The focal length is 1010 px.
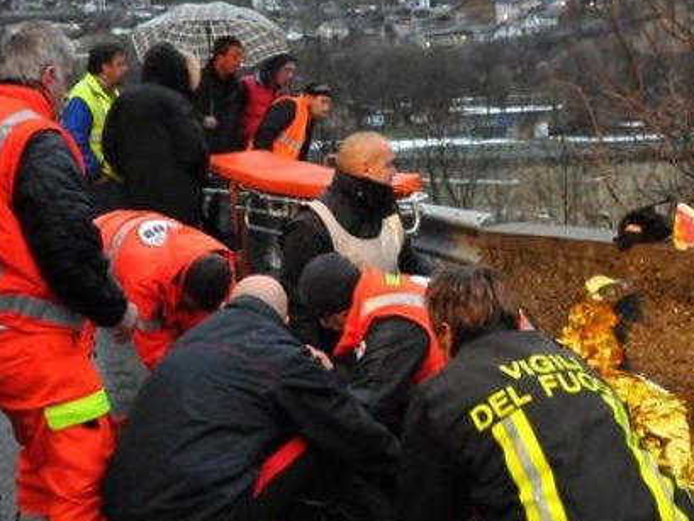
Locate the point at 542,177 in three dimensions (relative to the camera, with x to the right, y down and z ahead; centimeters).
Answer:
(634, -270, 3348)

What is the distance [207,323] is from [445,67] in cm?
5887

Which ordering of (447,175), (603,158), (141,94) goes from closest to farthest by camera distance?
1. (141,94)
2. (603,158)
3. (447,175)

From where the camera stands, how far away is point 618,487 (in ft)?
8.06

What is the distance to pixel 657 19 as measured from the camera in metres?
7.95

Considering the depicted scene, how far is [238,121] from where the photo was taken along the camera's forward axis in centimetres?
739

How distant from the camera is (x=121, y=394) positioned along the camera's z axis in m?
5.46

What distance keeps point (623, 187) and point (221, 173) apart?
546 centimetres

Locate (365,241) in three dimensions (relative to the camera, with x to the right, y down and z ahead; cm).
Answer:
(9, -9, 474)

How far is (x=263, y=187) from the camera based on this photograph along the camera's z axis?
20.8 ft

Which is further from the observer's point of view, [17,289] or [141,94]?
[141,94]

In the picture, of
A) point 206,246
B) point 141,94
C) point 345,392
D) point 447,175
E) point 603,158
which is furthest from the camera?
point 447,175

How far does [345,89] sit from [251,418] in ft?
192

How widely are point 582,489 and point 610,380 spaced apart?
215cm

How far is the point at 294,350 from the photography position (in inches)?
118

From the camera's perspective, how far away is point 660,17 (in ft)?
25.7

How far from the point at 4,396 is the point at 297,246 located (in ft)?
6.13

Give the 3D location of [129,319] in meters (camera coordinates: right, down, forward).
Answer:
(-0.73, 0.20, 3.36)

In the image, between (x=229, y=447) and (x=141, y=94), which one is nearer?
(x=229, y=447)

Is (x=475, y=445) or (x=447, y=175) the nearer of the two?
(x=475, y=445)

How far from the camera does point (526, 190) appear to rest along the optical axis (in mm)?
45229

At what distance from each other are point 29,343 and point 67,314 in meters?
0.15

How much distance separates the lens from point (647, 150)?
856cm
